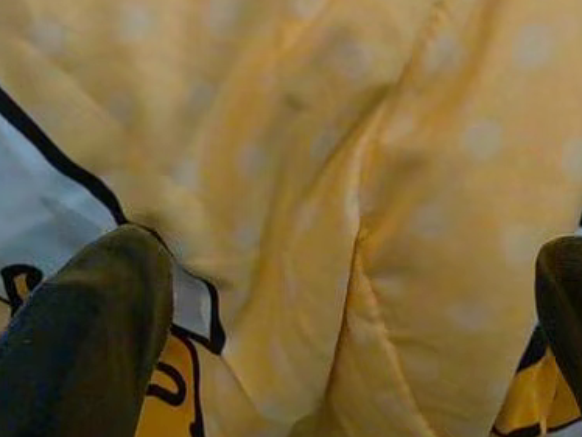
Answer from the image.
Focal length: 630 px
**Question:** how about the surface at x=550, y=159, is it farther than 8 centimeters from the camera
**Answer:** yes

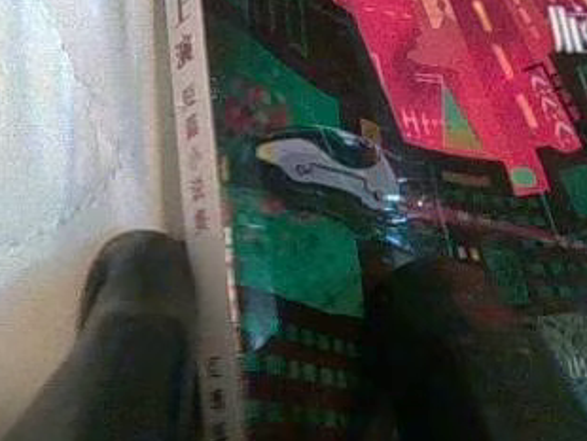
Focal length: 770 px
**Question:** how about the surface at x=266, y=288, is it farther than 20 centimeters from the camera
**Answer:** no

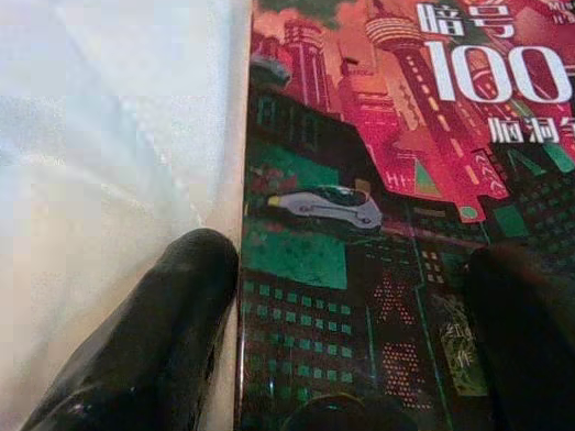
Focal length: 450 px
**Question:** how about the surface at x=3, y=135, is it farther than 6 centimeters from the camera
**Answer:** yes

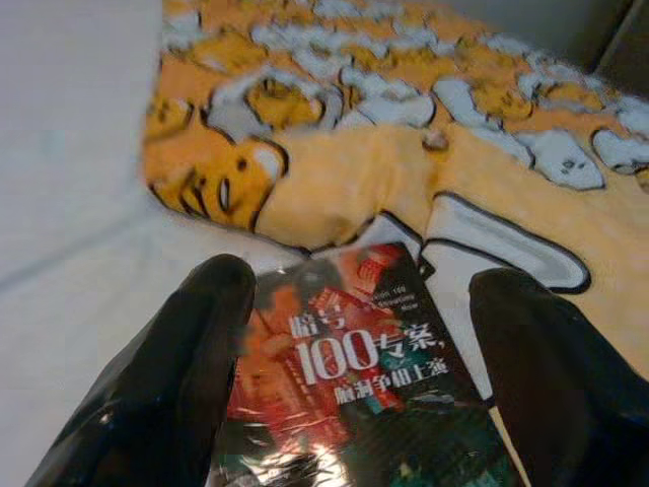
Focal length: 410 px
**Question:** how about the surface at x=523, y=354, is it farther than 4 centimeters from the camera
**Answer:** yes

